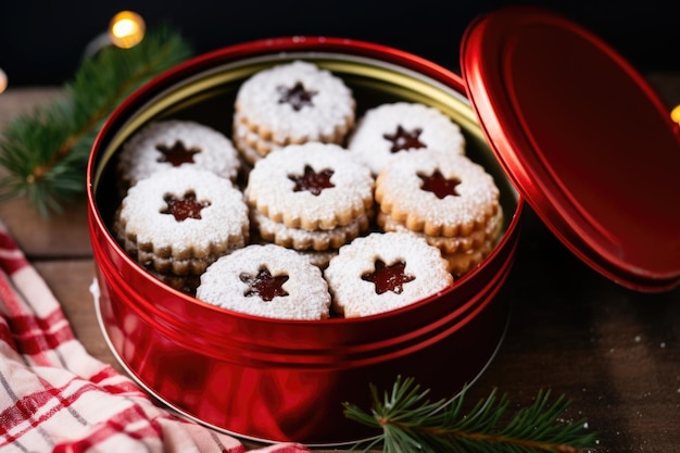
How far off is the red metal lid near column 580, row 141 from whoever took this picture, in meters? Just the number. 0.578
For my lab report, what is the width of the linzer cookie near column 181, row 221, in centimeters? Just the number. 6.1
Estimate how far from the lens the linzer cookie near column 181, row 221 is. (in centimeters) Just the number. 59.2
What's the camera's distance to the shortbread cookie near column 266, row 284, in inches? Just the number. 22.2
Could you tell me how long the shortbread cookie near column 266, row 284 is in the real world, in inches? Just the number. 2.2
